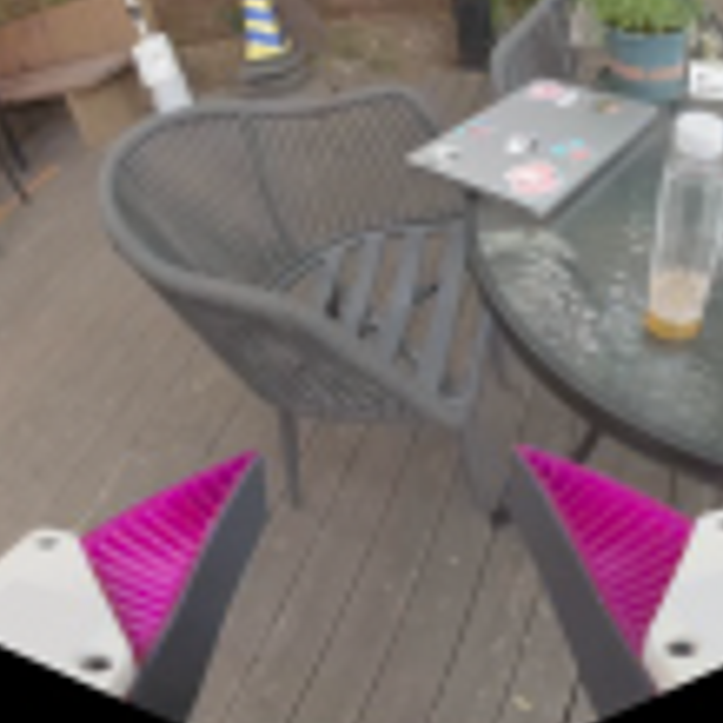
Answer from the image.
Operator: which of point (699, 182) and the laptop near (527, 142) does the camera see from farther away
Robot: The laptop near (527, 142) is the more distant one.
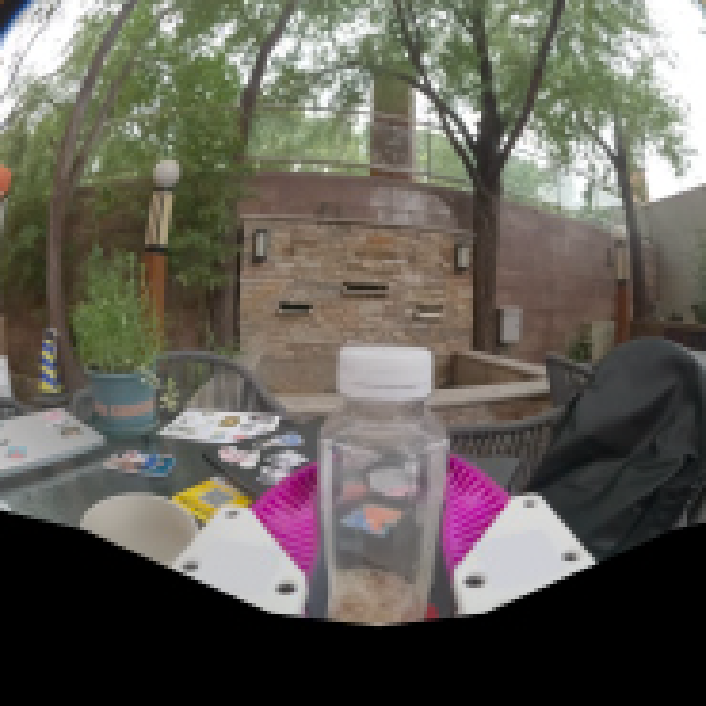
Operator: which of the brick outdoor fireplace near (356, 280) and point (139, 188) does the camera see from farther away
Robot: The brick outdoor fireplace near (356, 280) is the more distant one.
